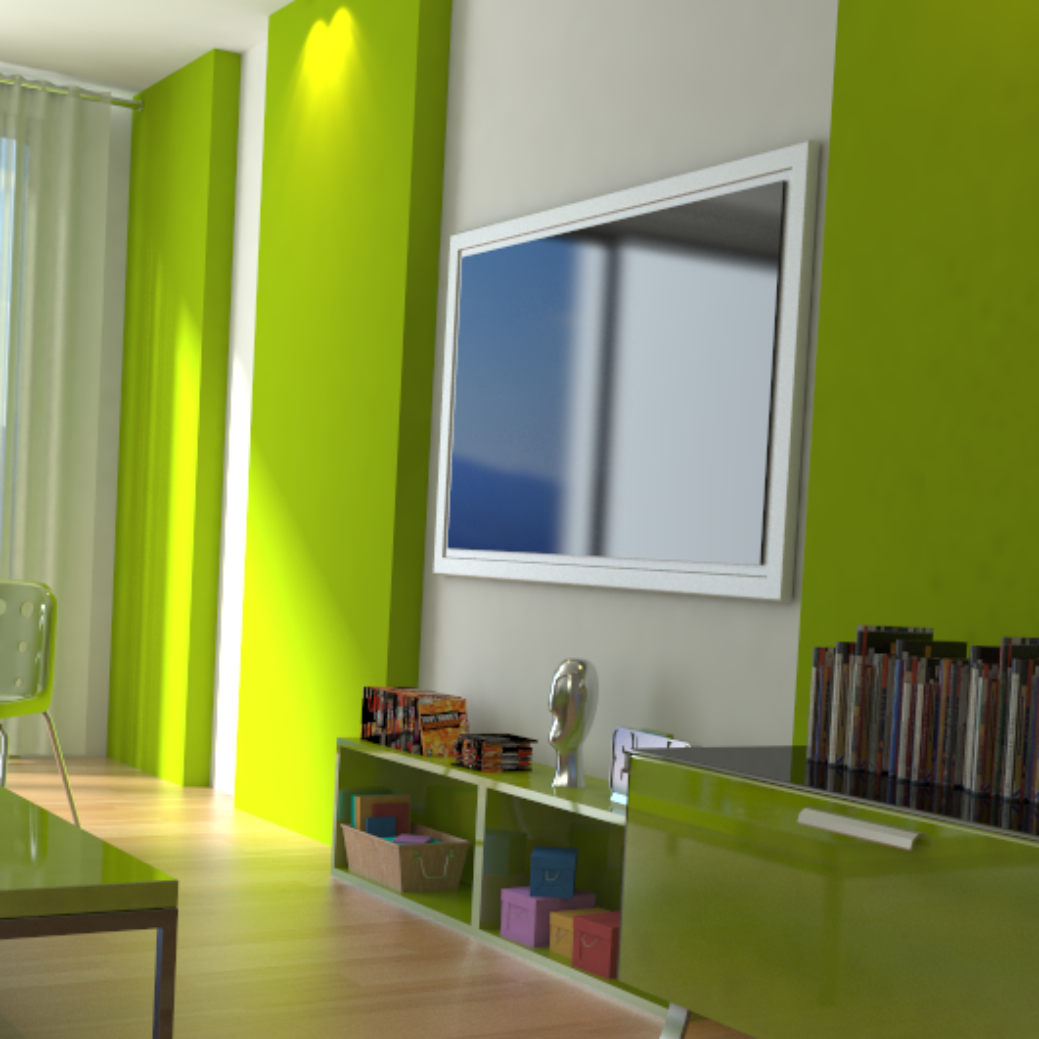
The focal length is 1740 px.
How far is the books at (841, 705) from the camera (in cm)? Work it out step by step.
Endpoints: (848, 646), (839, 765)
Physical span ≈ 20.3 cm
Span in the image = √((848 - 839)² + (765 - 646)²) = 119 px
Depth = focal length · physical span / span in the image = 1740 · 20.3 / 119 = 296.8 cm
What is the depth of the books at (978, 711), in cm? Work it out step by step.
Endpoints: (987, 646), (976, 792)
Physical span ≈ 23.1 cm
Span in the image = √((987 - 976)² + (792 - 646)²) = 146 px
Depth = focal length · physical span / span in the image = 1740 · 23.1 / 146 = 275.3 cm
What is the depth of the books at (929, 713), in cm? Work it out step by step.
Endpoints: (939, 659), (928, 783)
Physical span ≈ 20.2 cm
Span in the image = √((939 - 928)² + (783 - 659)²) = 124 px
Depth = focal length · physical span / span in the image = 1740 · 20.2 / 124 = 283.5 cm
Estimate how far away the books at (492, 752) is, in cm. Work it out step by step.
Endpoints: (452, 752), (532, 752)
Physical span ≈ 19.6 cm
Span in the image = 532 - 452 = 80 px
Depth = focal length · physical span / span in the image = 1740 · 19.6 / 80 = 426.3 cm
